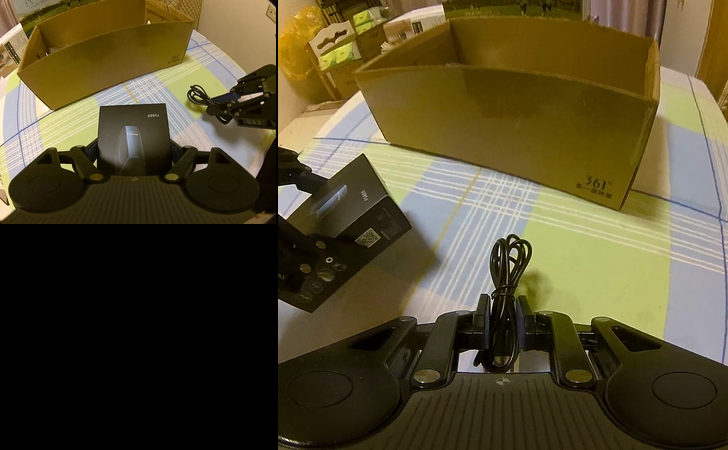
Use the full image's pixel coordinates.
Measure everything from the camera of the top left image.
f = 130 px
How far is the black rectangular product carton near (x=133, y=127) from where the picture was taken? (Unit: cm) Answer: 13.3 centimeters.
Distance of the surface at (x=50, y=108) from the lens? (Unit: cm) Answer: 23.4 centimeters.
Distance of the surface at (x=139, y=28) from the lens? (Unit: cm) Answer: 17.0 centimeters.
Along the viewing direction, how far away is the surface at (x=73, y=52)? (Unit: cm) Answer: 15.8 centimeters.
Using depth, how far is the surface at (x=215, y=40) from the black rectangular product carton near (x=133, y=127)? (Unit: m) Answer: 1.007 meters.
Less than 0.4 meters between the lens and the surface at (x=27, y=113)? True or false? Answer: True.
